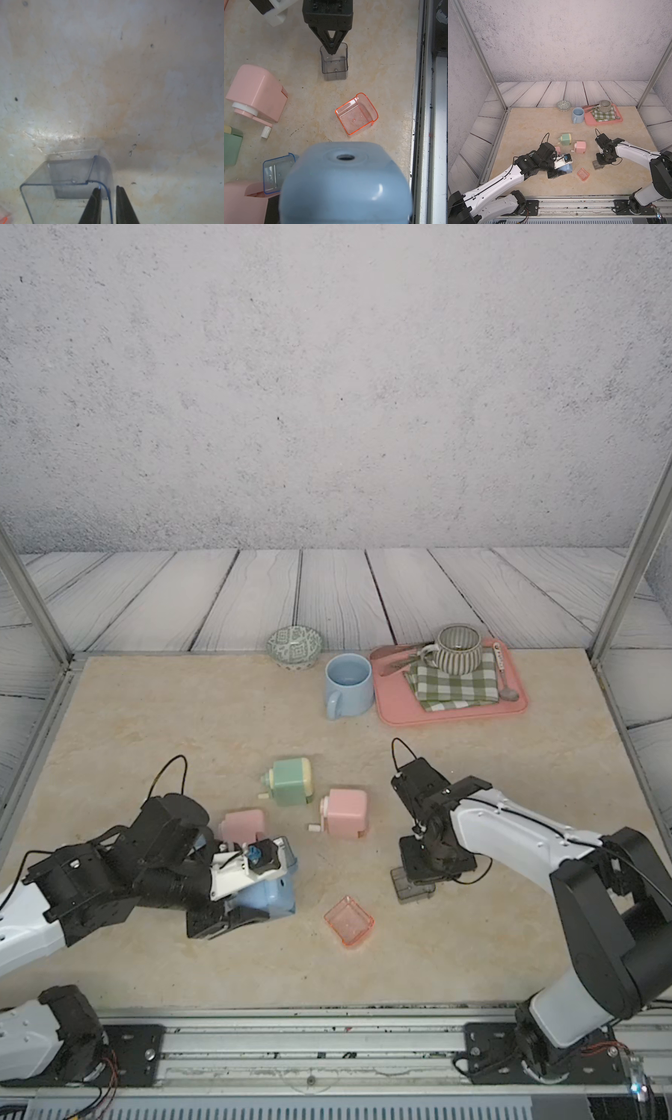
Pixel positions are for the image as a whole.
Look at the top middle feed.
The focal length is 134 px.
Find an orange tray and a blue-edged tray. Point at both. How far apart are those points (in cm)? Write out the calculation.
Orange tray: at (356, 113), depth ~ 25.2 cm
Blue-edged tray: at (275, 174), depth ~ 23.0 cm
Offset across the image ~ 17.3 cm
Depth offset = 25.2 - 23.0 = 2.2 cm
Distance = sqrt(offset across the image**2 + depth offset**2) = sqrt(17.3**2 + 2.2**2) = 17.4 cm
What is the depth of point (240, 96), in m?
0.194
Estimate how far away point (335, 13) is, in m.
0.171
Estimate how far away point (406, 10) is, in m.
0.313
